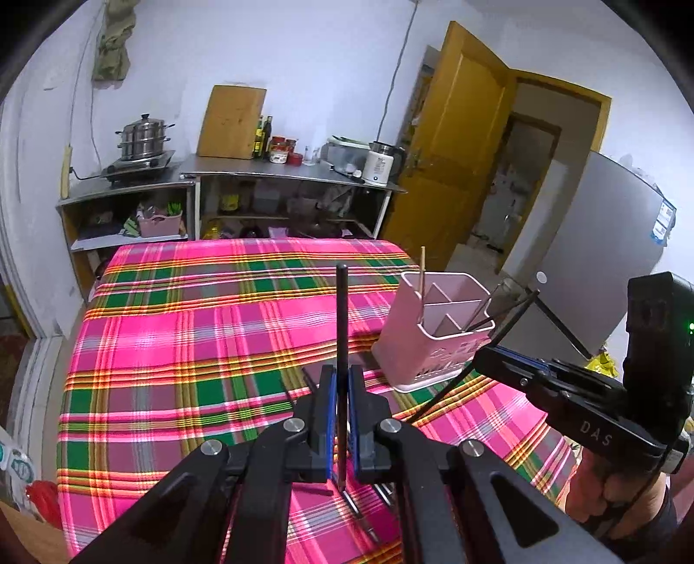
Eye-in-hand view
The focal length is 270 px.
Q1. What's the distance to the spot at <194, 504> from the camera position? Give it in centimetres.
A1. 4.2 centimetres or so.

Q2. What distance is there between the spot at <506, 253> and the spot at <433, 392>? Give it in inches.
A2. 123.6 inches or so.

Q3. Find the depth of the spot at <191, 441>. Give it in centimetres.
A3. Depth: 23.2 centimetres.

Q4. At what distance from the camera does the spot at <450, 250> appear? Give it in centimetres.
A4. Roughly 214.2 centimetres from the viewpoint.

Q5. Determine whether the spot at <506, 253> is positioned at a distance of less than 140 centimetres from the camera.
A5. No

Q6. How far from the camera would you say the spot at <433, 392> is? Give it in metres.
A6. 0.375 metres or so.

